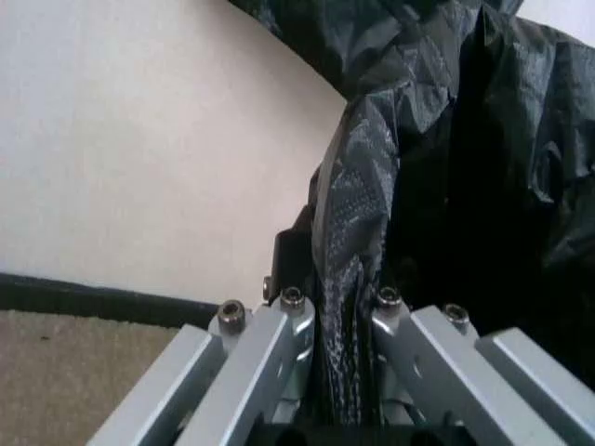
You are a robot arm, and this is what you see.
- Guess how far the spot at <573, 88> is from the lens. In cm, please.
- Around 14.9 cm.
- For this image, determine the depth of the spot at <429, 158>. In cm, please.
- Around 14.1 cm.
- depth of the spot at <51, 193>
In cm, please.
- Around 34.9 cm.
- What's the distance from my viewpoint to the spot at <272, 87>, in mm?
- Around 357 mm.
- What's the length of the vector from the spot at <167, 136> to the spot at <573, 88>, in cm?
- Around 35.5 cm.
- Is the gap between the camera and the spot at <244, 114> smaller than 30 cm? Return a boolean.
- False
